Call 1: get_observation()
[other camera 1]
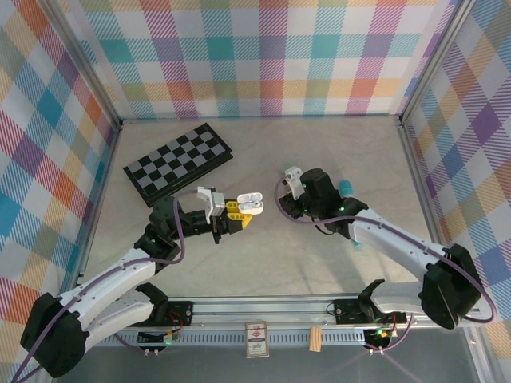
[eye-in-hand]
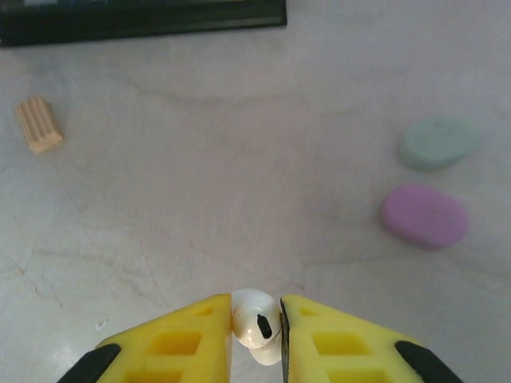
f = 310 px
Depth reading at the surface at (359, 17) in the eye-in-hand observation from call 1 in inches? 14
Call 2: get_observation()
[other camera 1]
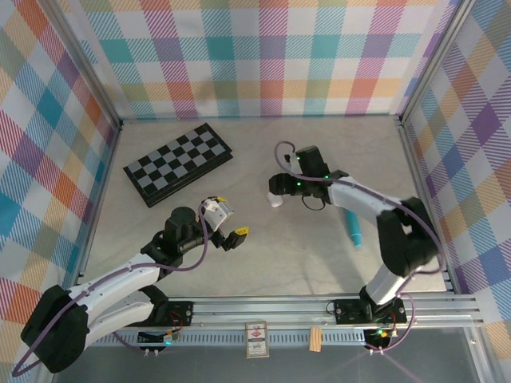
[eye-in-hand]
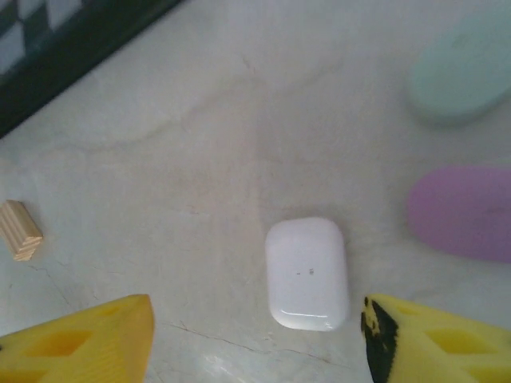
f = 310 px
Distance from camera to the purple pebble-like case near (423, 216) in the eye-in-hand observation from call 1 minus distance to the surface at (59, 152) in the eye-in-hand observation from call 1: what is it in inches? -3
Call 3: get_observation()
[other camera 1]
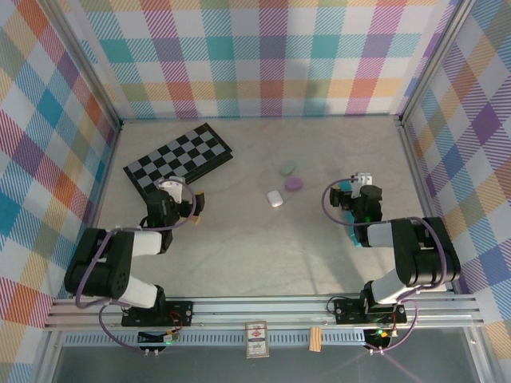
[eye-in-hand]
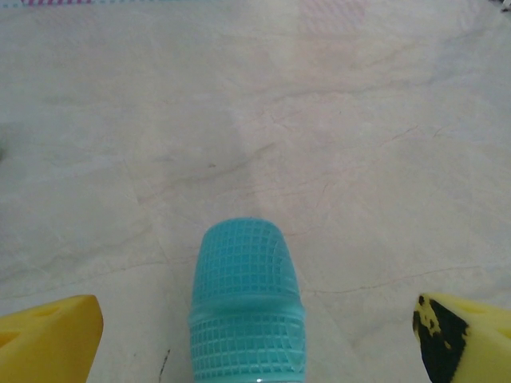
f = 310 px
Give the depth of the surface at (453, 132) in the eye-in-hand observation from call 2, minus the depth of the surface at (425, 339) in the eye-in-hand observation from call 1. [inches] -2
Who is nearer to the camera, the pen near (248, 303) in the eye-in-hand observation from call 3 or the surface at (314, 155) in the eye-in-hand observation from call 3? pen near (248, 303) in the eye-in-hand observation from call 3
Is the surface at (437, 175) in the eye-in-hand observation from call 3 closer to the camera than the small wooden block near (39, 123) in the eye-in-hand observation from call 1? Yes
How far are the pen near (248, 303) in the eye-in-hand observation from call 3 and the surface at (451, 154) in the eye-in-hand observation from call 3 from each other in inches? 7
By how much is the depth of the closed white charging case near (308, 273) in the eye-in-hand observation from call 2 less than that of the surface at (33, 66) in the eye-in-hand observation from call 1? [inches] 8
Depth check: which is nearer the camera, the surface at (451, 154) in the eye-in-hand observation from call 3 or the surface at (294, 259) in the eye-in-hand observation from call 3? surface at (294, 259) in the eye-in-hand observation from call 3
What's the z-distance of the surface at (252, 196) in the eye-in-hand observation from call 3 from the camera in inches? 7
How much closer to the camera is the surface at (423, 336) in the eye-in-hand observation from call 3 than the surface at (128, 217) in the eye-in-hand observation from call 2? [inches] 7
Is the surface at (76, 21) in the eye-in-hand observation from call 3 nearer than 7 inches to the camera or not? No
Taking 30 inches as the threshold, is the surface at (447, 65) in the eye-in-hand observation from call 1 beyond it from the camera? No
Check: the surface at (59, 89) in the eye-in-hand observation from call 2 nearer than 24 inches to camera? Yes
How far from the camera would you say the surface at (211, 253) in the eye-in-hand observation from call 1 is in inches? 10
